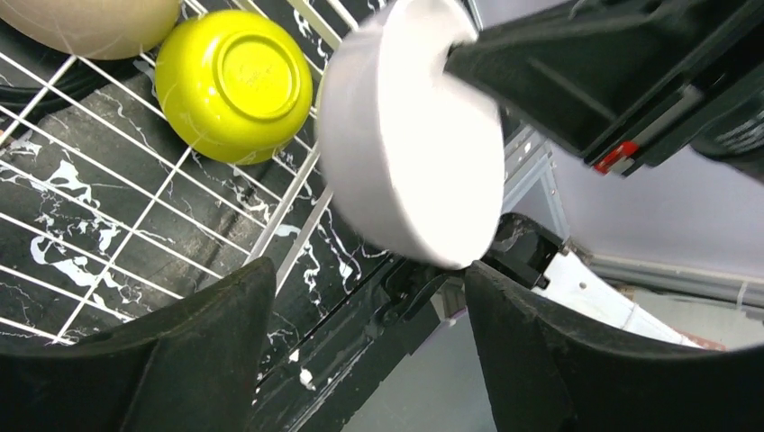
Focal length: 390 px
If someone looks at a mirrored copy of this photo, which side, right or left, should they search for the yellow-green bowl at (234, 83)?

Right

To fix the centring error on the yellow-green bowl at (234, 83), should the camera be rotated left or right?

Left

